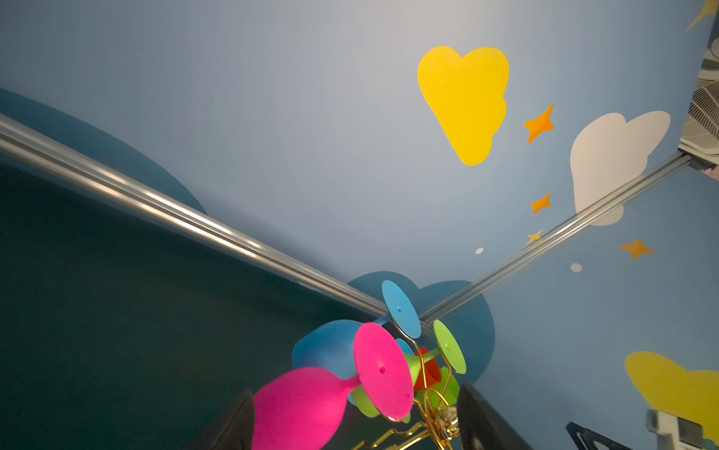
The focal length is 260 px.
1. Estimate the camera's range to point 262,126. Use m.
It's about 0.414 m away.
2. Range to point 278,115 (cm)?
Somewhere near 41.1 cm.
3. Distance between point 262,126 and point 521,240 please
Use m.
About 0.796 m.
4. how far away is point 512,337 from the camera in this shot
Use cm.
About 78.1 cm.
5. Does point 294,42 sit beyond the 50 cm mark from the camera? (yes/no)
no
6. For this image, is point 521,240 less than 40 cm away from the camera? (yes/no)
no
